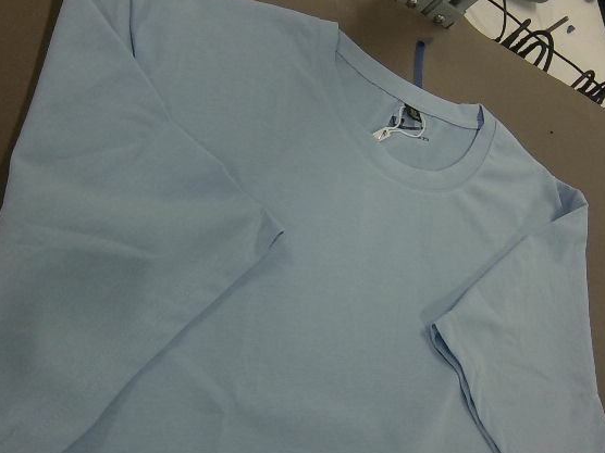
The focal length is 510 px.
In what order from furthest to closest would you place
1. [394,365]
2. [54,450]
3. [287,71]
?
1. [287,71]
2. [394,365]
3. [54,450]

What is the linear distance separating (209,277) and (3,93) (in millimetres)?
142

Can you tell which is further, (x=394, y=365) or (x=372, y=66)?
(x=372, y=66)

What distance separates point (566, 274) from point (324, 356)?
0.281 meters

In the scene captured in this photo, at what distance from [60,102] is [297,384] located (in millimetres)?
205

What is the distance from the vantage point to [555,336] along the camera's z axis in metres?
0.434

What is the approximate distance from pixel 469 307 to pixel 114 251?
0.259 metres

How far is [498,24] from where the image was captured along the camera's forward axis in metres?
0.691

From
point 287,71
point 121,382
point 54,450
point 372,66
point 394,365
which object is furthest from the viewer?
point 372,66

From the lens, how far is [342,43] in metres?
0.400

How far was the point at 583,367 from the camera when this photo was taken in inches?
17.48

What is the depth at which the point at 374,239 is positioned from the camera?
0.359 m

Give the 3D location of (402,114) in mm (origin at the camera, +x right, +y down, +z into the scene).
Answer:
(81, -91, 415)

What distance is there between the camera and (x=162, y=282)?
270 mm

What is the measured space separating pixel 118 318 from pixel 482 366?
0.263 meters

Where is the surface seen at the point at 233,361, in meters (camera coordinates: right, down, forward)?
(-0.038, 0.075, 0.278)

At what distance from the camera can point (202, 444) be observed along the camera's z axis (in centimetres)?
25.7

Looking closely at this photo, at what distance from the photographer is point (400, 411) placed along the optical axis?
0.327 meters

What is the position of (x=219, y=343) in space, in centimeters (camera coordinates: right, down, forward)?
(-4.6, 6.5, 27.7)

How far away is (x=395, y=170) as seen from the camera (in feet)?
1.282

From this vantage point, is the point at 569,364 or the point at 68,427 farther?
the point at 569,364

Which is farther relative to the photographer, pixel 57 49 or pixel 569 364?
pixel 569 364

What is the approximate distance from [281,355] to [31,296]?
0.137 meters
